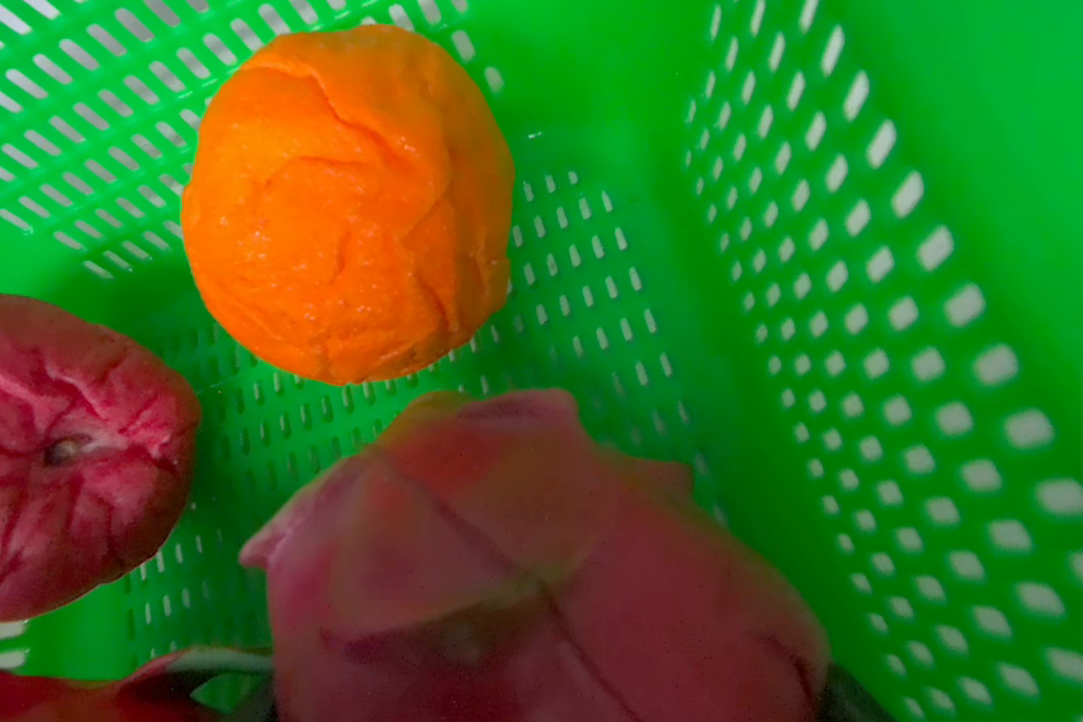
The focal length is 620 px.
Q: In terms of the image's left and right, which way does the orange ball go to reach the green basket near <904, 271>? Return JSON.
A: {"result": "right"}
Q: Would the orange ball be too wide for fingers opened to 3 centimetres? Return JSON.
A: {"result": true}
